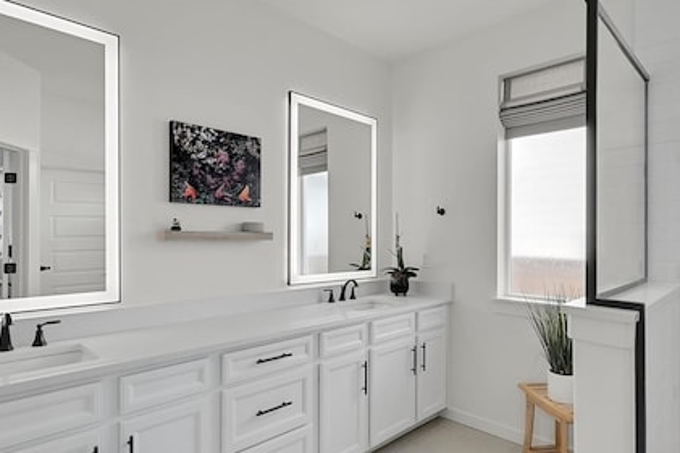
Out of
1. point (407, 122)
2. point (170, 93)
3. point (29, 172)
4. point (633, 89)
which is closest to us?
point (633, 89)

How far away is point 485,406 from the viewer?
3022mm

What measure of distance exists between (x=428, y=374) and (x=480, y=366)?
338 mm

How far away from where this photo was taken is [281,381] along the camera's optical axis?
85.5 inches

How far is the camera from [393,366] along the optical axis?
2.79 m

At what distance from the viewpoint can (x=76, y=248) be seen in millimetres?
2126

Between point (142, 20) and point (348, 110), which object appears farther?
point (348, 110)

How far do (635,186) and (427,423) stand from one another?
2158mm

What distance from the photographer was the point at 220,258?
2614mm

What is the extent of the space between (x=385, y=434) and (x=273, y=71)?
2.18 metres

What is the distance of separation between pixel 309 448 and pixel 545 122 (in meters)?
2.22

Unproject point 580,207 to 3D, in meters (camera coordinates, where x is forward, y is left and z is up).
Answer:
(2.72, -1.37, 0.10)

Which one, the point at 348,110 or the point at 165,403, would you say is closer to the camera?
the point at 165,403

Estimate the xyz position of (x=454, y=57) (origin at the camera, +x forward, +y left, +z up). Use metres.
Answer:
(3.28, -0.77, 1.13)

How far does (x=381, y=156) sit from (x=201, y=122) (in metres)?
1.47

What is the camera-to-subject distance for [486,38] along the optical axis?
3098mm

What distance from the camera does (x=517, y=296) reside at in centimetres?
297

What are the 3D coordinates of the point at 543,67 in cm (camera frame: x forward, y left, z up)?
(285, -120, 93)

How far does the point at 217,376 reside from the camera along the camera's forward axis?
6.40 ft

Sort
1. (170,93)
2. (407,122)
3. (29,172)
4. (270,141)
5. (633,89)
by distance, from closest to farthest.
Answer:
(633,89) < (29,172) < (170,93) < (270,141) < (407,122)

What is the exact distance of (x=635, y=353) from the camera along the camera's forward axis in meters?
1.47

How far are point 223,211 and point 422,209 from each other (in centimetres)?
146
